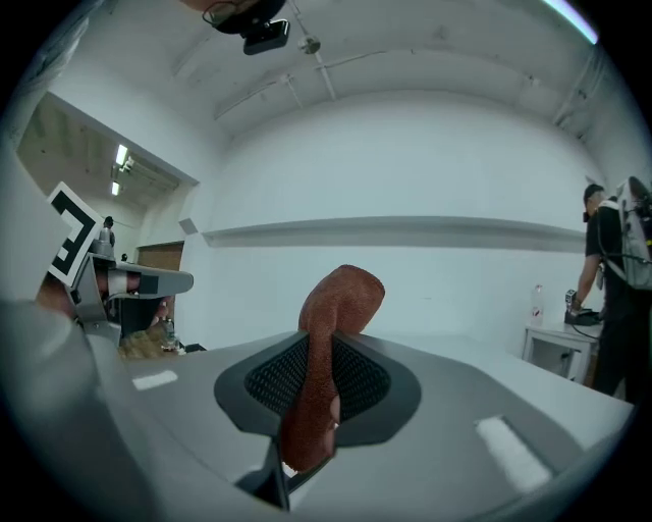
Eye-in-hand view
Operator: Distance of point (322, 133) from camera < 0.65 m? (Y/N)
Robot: N
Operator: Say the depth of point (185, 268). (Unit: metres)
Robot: 1.397
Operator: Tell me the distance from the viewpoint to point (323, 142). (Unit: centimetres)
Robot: 116.4
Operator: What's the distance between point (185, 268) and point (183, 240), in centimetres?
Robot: 61.5
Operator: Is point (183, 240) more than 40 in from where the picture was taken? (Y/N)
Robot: Y
